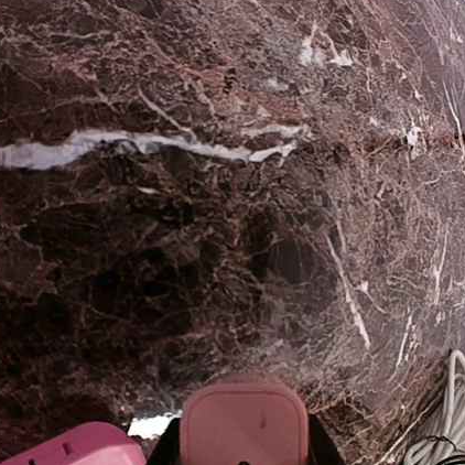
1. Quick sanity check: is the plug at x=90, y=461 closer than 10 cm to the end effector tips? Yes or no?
Yes
